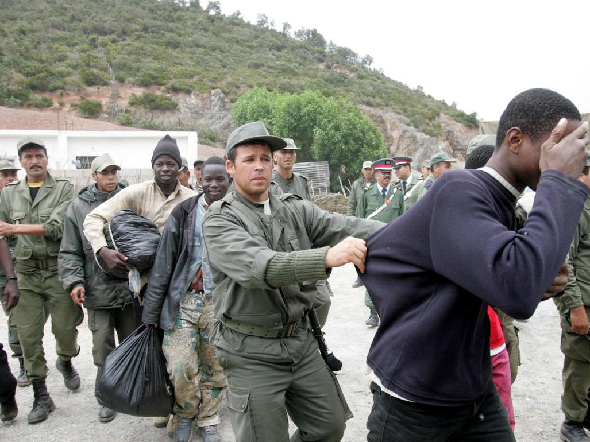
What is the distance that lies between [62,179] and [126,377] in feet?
8.30

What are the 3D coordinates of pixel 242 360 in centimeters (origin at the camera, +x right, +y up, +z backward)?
(-28, -74, -257)

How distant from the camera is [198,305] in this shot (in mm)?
3815

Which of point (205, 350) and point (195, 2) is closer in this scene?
point (205, 350)

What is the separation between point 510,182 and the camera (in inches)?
62.9

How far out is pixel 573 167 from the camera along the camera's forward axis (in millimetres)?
1400

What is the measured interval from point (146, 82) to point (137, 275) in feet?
152

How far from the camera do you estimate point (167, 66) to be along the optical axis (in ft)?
168

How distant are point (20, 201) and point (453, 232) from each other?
4.69 meters

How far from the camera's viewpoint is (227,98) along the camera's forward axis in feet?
146

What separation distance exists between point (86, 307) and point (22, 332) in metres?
0.65

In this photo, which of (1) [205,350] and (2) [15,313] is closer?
(1) [205,350]

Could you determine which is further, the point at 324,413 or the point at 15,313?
the point at 15,313

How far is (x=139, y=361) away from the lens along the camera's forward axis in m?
3.62

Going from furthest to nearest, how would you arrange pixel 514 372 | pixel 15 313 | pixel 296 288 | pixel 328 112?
pixel 328 112 → pixel 15 313 → pixel 514 372 → pixel 296 288

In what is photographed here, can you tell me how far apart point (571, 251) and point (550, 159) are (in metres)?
2.70

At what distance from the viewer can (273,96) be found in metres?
35.4

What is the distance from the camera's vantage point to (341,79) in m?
59.3

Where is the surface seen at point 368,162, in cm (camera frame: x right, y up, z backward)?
(158, 125, -1028)

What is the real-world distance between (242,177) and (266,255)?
72 cm

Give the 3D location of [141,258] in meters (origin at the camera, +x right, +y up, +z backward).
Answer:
(-1.17, -0.29, -3.73)

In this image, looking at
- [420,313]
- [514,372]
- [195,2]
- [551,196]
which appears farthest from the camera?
[195,2]

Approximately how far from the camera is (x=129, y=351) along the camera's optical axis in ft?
12.0
